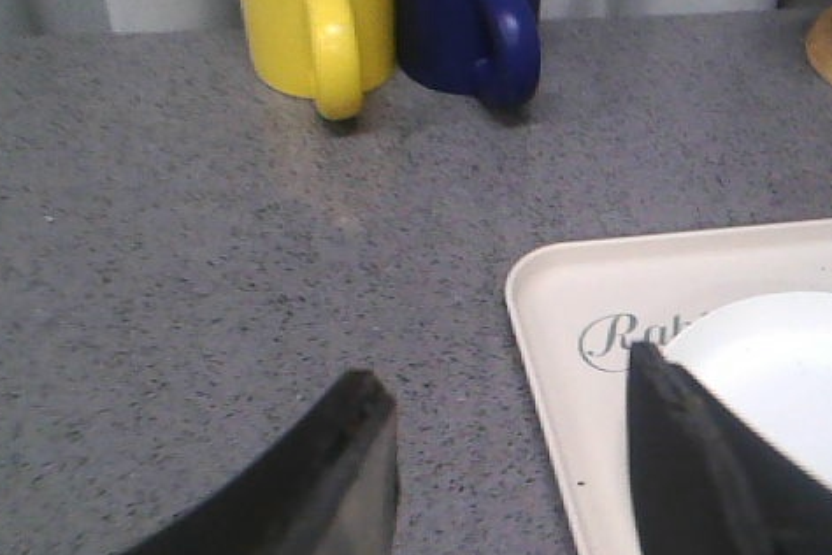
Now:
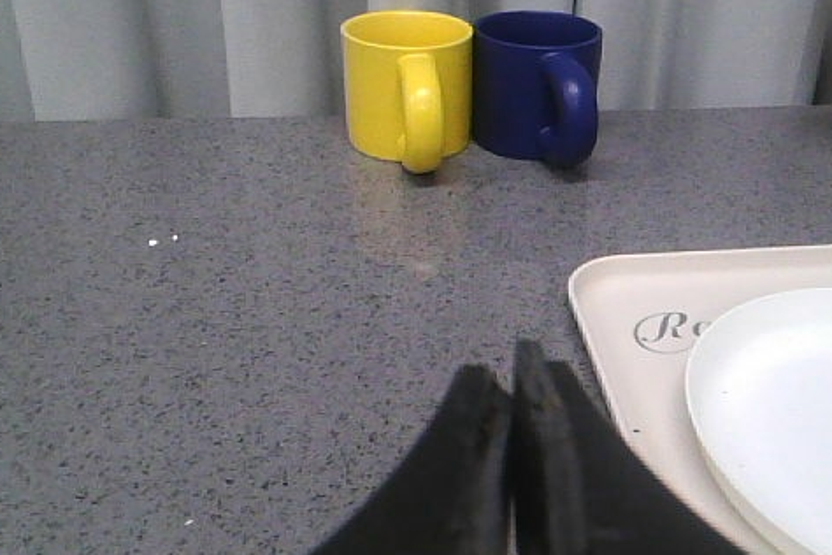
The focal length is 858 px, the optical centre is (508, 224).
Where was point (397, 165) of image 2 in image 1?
[311, 106]
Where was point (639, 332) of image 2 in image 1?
[585, 344]
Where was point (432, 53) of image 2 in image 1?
out of view
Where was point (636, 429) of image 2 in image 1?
[580, 481]
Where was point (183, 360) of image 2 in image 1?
[59, 404]
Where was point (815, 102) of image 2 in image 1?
[781, 4]
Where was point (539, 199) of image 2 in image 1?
[475, 151]
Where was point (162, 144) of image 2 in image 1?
[30, 76]
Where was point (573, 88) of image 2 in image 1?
[510, 22]
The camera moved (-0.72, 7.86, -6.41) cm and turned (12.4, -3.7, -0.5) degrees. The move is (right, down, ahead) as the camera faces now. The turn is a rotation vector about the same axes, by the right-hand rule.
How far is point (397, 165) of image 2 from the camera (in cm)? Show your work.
In image 1: (311, 106)
Lens distortion: small
Corrected for the turn = (311, 106) rotated by (-12.4, 3.7, 0.5) degrees = (370, 291)
Parallax in y = 291 - 165 = 126 px
Pixels from centre = 291 - 224 = 67 px
Depth = (focal length * move down - pixels from centre * move ahead) / parallax = (858 * 7.86 - 67 * (-6.41)) / 126 = (6743.88 - (-429.47)) / 126 = 7173.35 / 126 = 56.9 cm
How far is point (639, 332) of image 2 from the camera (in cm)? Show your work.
In image 1: (585, 344)
Lens distortion: small
Corrected for the turn = (585, 344) rotated by (-12.4, 3.7, 0.5) degrees = (646, 545)
Parallax in y = 545 - 332 = 213 px
Pixels from centre = 545 - 224 = 321 px
Depth = (focal length * move down - pixels from centre * move ahead) / parallax = (858 * 7.86 - 321 * (-6.41)) / 213 = (6743.88 - (-2057.61)) / 213 = 8801.49 / 213 = 41.3 cm
